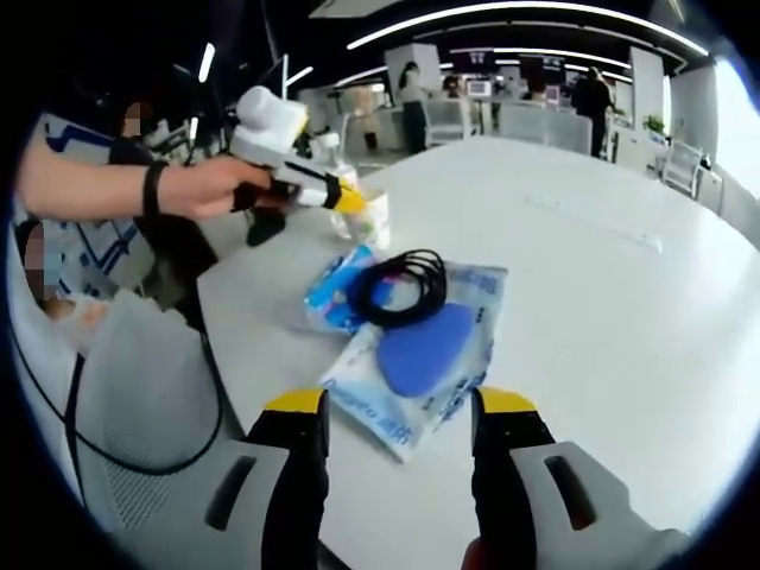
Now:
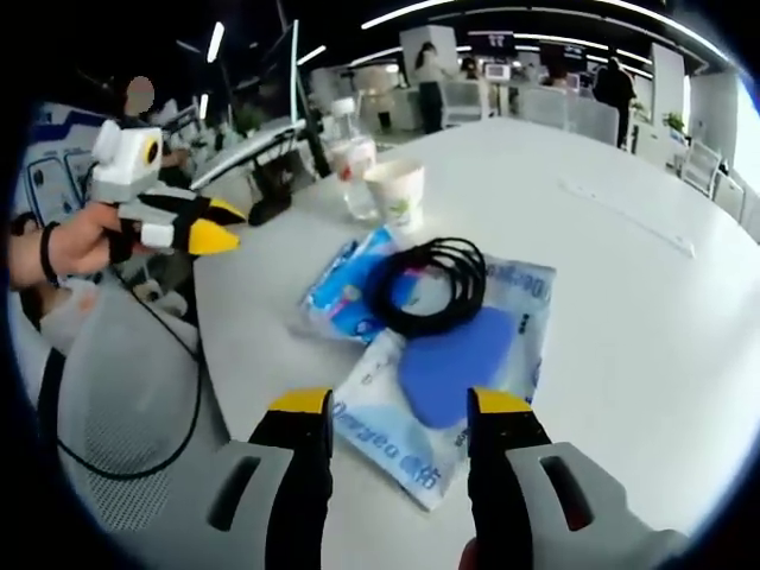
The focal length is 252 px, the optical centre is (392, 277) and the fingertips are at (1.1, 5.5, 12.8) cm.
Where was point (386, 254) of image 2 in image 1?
[367, 266]
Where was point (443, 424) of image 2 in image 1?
[413, 394]
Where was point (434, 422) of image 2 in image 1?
[405, 392]
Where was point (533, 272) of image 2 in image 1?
[488, 273]
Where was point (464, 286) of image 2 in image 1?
[430, 288]
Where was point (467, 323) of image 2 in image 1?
[433, 316]
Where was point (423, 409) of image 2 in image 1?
[397, 383]
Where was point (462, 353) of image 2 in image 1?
[429, 339]
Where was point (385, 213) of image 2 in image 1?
[355, 234]
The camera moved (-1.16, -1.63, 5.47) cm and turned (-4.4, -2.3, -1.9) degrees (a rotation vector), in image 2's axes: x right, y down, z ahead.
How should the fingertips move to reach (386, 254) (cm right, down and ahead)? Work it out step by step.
In image 1: (367, 266)
Lens distortion: small
With the camera's turn undone = (367, 266) rotated by (4.4, 2.3, 1.9) degrees = (378, 246)
Disparity in x = 378 - 386 = -8 px, too small to triangulate
Estimated depth ≈ 27.2 cm
Right of the camera = (x - centre x) · depth / focal length = (386 - 392) · 27.2 / 252 = -0.6 cm
Down from the camera = (y - centre y) · depth / focal length = (254 - 277) · 27.2 / 252 = -2.5 cm
From the fingertips = (right, down, depth) - fingertips = (-0.6, -2.5, 27.2) - (1.1, 5.5, 12.8) = (-1.7, -8.0, 14.4) cm
Would closing now pinch that exact spot? no
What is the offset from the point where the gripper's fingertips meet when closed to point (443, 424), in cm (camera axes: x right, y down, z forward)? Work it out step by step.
In image 1: (413, 394)
Lens distortion: too large to triangulate
Estimated depth ≈ 14.6 cm
Right of the camera ≈ 3.4 cm
Down from the camera ≈ 9.9 cm
From the fingertips = (right, down, depth) - fingertips = (3.4, 9.9, 14.6) - (1.1, 5.5, 12.8) = (2.3, 4.4, 1.8) cm
Would closing now pinch that exact spot? no
